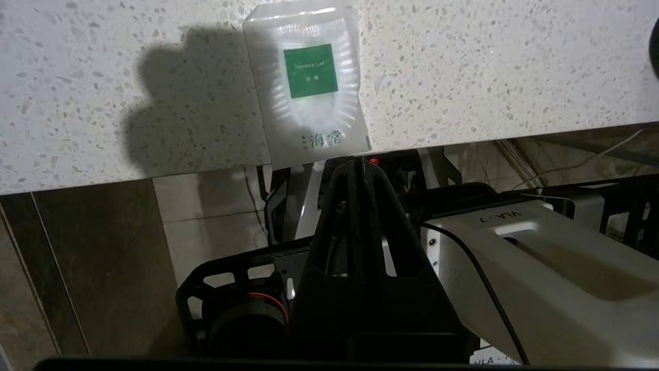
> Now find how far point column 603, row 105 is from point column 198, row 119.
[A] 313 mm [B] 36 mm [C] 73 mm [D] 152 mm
A
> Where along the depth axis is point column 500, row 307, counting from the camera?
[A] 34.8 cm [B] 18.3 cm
A
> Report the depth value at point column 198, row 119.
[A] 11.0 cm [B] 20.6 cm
B
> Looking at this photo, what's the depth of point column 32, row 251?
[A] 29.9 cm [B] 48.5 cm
B
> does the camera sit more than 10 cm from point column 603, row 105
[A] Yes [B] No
A
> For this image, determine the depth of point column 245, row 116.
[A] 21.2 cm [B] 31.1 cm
A
